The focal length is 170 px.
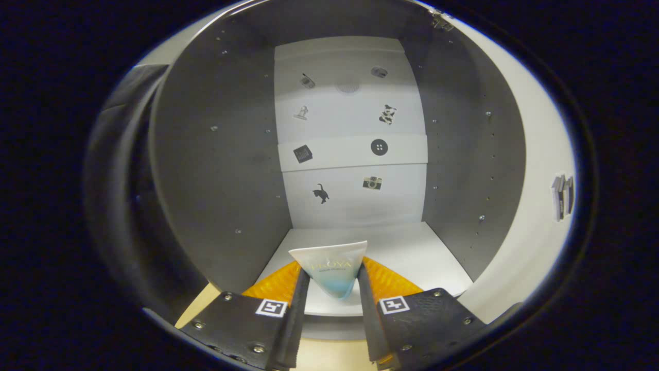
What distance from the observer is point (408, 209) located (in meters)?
0.39

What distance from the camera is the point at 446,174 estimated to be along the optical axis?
0.887ft

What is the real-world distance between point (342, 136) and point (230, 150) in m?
0.23

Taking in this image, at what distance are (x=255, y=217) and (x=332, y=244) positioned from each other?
0.17 meters

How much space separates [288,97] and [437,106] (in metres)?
0.33

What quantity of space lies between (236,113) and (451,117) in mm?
357

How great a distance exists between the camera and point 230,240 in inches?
7.39

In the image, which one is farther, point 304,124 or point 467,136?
point 304,124

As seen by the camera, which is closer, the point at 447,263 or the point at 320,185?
the point at 447,263

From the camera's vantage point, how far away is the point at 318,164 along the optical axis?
371 mm

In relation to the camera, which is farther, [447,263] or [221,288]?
[447,263]

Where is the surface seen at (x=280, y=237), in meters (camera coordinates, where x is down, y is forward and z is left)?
(0.116, 0.351, 0.119)

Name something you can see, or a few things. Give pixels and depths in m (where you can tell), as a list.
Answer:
- white back panel [352,118]: 0.340 m
- open cabinet [216,170]: 0.173 m
- white-and-blue soft plastic tube [332,270]

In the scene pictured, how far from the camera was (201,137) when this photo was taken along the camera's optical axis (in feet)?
0.46

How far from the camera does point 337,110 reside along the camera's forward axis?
0.34 m

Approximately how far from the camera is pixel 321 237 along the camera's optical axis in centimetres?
37.1

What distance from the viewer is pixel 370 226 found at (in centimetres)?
40.2

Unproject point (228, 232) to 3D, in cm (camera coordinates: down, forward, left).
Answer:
(6.0, 18.7, 13.9)
